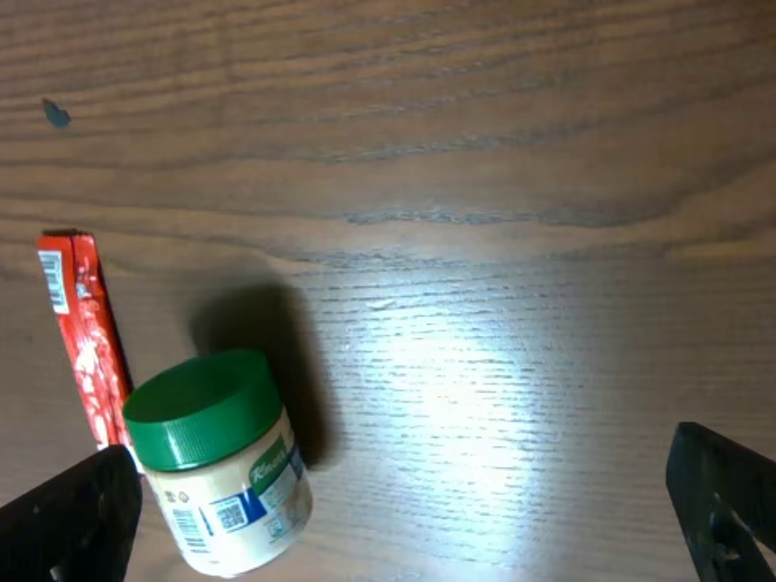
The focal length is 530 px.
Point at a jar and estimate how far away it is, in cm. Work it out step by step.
Pixel: (206, 414)
Endpoints: (152, 491), (292, 438)
Apparent size = √((292 − 152)² + (491 − 438)²) = 150 px
Real size ≈ 6.2 cm
Depth = focal length × real size ÷ apparent size = 530 × 6.2 ÷ 150 = 21.9 cm
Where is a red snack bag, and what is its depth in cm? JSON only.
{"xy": [68, 257], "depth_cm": 26.7}
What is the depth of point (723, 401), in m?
0.210
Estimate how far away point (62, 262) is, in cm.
26.8
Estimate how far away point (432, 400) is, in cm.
24.7
